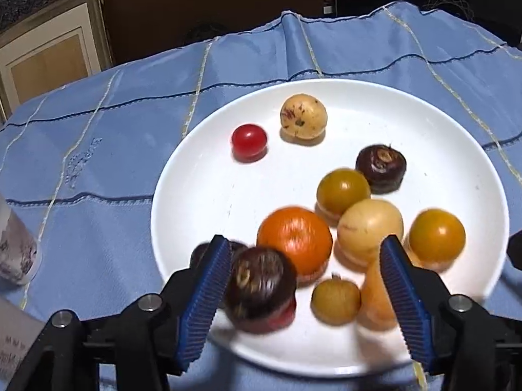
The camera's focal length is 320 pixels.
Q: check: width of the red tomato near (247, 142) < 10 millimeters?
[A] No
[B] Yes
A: A
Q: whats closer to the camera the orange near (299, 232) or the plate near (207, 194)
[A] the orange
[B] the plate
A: A
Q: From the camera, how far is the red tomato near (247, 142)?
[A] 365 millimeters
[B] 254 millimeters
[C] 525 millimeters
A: B
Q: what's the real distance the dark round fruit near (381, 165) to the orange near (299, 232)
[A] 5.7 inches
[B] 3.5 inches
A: B
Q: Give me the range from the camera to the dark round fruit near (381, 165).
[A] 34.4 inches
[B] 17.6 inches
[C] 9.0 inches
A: C
